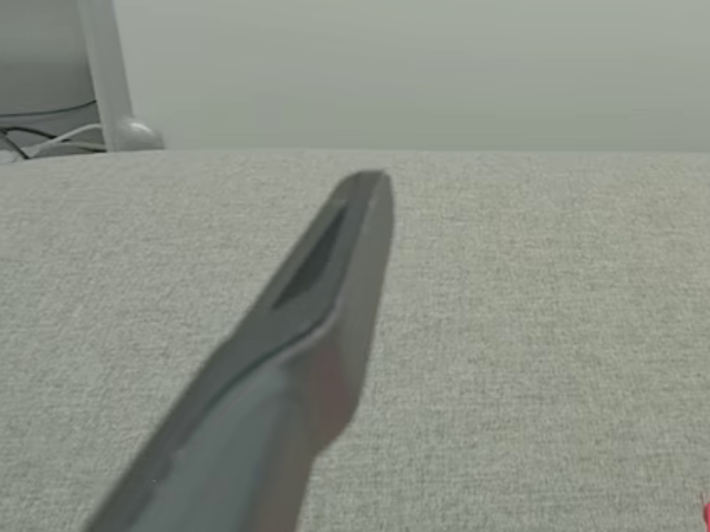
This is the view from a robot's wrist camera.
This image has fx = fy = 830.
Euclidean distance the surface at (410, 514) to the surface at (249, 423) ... 18.6cm.
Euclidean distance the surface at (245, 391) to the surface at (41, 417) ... 23.9cm.
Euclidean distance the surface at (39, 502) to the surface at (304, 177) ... 19.9cm.
